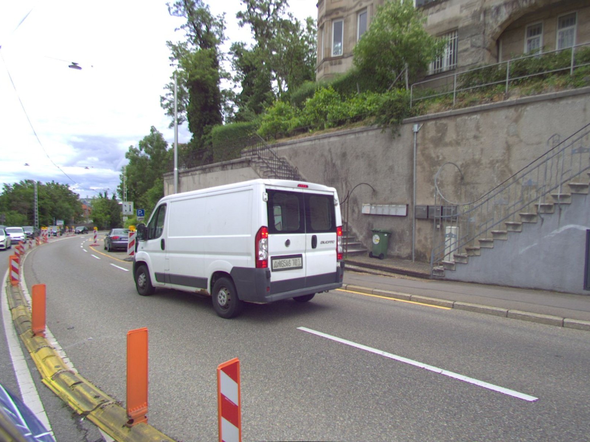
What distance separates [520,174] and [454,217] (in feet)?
6.30

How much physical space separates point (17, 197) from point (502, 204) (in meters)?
89.4

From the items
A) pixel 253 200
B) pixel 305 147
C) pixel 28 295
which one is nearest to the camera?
pixel 253 200

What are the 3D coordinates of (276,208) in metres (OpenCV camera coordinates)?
(-0.25, -0.17, 5.09)

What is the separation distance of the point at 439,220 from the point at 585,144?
3389mm

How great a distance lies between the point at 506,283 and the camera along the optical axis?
301 inches

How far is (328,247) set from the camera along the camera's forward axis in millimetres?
5212

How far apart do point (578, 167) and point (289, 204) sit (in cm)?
704

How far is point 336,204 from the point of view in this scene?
18.0ft

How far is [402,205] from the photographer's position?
10762 mm

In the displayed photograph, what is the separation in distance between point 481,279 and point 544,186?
8.51 feet

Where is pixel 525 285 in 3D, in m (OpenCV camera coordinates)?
(4.76, 1.29, 7.48)

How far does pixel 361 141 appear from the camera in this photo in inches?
489

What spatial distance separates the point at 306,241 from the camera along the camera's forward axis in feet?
16.1

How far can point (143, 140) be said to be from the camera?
27932 mm

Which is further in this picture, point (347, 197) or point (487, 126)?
point (487, 126)

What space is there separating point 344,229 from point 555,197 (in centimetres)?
420

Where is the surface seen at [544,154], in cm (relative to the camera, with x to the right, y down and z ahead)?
(579, -150, 839)

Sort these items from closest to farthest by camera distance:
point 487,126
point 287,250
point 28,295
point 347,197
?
point 287,250
point 347,197
point 28,295
point 487,126

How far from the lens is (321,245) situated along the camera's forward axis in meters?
5.13

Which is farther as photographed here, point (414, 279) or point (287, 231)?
point (414, 279)

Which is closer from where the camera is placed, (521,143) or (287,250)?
(287,250)

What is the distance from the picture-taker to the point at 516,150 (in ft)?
28.9
